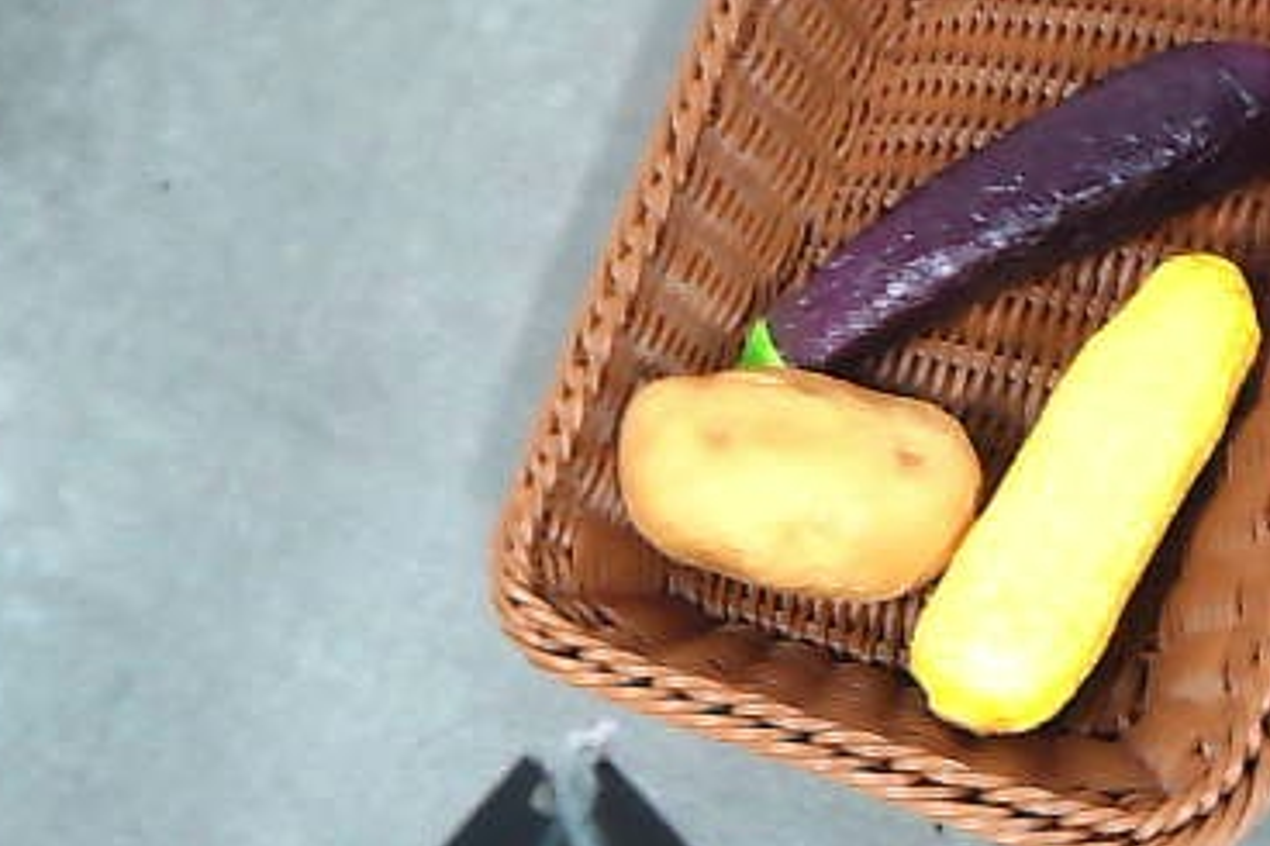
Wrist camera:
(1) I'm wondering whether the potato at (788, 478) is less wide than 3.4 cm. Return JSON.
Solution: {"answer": false}
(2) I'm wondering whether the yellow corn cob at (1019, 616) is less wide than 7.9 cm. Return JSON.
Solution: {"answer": true}
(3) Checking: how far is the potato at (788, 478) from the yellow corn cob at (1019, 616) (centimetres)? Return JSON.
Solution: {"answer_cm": 6.3}
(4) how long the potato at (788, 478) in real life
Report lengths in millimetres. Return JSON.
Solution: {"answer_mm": 89}
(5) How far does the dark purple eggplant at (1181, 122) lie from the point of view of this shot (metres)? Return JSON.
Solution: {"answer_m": 0.395}
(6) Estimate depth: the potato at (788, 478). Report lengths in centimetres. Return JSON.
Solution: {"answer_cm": 37.7}
